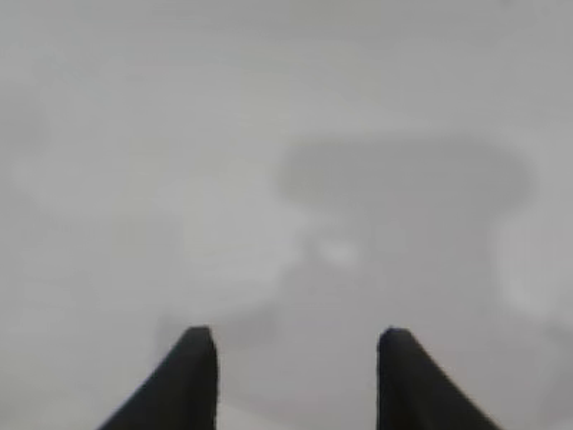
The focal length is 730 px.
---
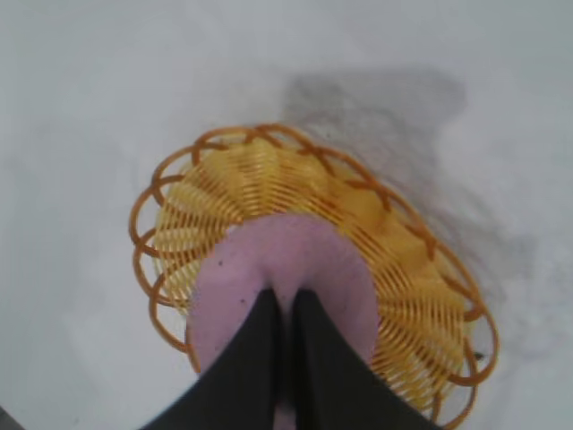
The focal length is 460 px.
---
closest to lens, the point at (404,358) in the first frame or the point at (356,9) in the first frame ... The point at (404,358) in the first frame.
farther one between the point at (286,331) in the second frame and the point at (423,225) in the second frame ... The point at (423,225) in the second frame.
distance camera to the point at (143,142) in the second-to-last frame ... 313 mm.
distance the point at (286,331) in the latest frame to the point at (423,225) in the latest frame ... 114 mm.
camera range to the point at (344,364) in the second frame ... 85 mm.
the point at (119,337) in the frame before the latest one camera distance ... 306 mm.
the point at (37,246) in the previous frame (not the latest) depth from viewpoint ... 317 mm.
